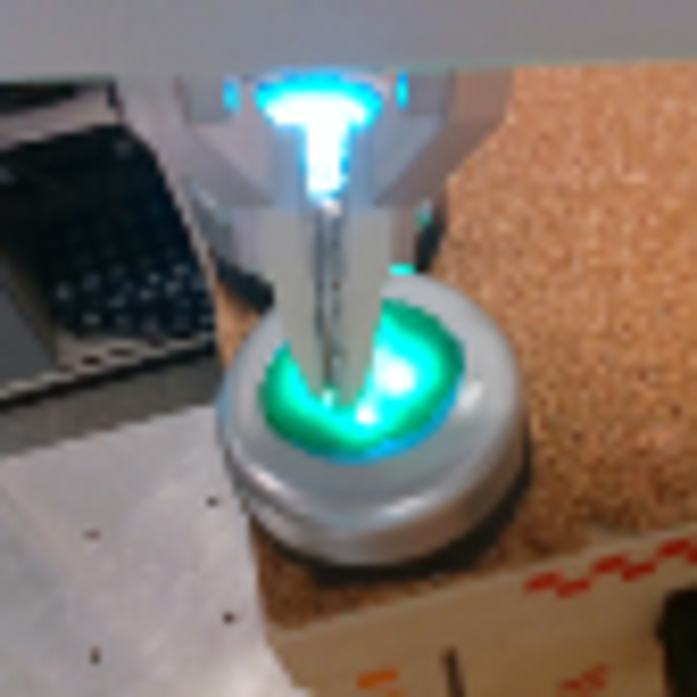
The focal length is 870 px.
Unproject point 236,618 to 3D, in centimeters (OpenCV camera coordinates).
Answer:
(-8.9, 19.8, 64.7)

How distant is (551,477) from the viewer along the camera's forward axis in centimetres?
20.3

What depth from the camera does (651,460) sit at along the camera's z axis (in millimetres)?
202

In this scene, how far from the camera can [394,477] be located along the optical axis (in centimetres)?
17.2

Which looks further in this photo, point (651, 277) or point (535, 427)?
point (651, 277)

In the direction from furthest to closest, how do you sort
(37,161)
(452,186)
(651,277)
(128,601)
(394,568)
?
1. (37,161)
2. (128,601)
3. (452,186)
4. (651,277)
5. (394,568)

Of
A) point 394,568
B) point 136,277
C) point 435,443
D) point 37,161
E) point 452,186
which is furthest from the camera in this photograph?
point 136,277

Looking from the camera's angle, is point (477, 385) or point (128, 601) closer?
point (477, 385)

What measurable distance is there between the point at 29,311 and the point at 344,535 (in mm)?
1704

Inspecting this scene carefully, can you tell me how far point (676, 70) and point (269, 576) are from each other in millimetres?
208

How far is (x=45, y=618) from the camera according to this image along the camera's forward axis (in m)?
0.669

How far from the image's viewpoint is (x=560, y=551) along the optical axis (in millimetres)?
194

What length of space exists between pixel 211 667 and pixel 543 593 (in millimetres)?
477

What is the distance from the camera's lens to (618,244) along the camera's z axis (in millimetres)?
244

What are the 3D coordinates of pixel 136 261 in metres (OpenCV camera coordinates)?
(-0.466, -0.189, 1.855)

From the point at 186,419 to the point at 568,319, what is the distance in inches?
22.52

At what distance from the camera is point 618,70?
0.953 feet

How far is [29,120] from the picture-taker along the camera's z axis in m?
1.563

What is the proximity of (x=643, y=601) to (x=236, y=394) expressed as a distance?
122mm

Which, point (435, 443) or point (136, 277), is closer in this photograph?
point (435, 443)

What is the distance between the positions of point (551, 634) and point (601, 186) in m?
0.129

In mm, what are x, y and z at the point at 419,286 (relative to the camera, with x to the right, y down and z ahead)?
(14, -15, 201)

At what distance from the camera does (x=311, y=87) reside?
23.6 cm
